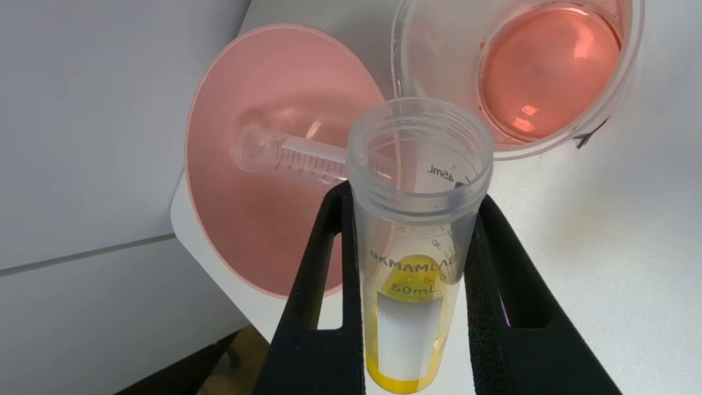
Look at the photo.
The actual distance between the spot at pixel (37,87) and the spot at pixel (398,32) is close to 0.222m.
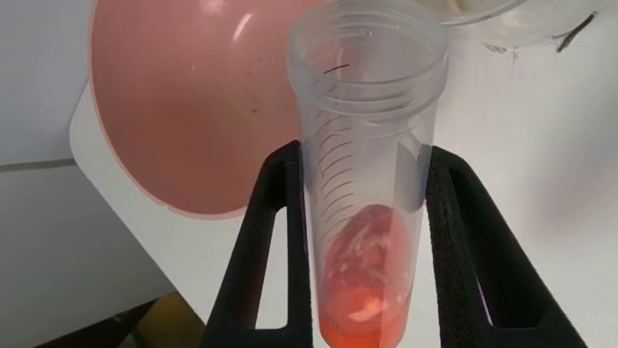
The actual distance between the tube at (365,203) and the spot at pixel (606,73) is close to 0.170m.
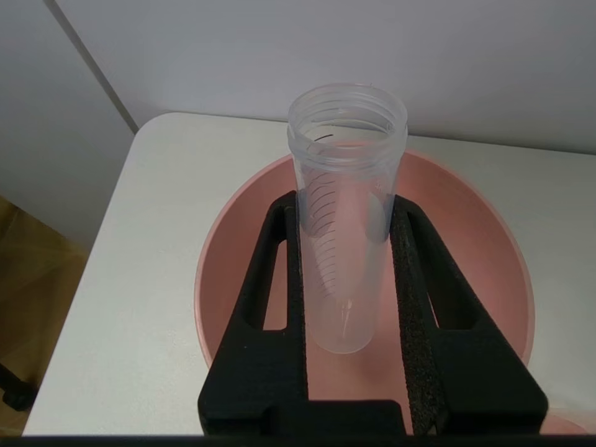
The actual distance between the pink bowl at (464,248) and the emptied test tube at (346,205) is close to 0.122m.
